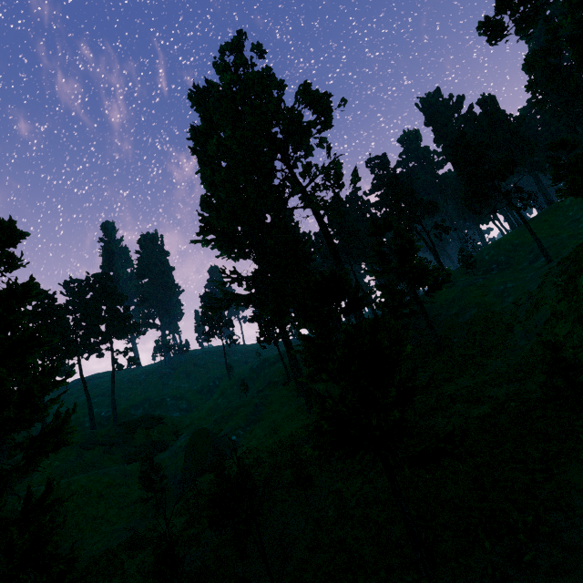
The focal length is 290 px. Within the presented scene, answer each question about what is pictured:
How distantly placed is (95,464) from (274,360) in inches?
1587

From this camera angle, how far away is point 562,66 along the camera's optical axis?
31.5 metres

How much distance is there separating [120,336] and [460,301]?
68826 millimetres

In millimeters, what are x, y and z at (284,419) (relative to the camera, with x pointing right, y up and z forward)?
(-930, -17425, 39688)

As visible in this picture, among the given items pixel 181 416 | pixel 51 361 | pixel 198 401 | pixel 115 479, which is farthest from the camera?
pixel 198 401

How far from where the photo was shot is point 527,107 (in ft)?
249

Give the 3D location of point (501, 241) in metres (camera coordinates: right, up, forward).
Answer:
(41.96, 9.92, 58.25)

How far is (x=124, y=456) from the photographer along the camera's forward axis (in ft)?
167

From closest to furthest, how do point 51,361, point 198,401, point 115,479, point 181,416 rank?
point 115,479 → point 51,361 → point 181,416 → point 198,401

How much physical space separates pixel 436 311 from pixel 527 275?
443 inches

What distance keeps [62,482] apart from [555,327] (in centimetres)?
5578

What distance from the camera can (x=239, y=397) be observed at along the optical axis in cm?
6631

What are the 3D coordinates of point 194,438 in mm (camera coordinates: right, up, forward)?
(-12730, -19304, 38250)

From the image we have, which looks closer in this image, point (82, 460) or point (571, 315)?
point (571, 315)

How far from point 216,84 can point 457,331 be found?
48.6 meters

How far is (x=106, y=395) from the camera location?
78125mm

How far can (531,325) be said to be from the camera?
23.6 meters

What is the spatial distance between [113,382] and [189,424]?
2056 centimetres

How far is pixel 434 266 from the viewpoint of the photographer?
1244 inches

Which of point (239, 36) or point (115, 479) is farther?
point (239, 36)

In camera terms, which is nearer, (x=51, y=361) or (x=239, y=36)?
(x=239, y=36)

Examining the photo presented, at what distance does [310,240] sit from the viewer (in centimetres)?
5366

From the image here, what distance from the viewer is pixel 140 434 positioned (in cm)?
5631
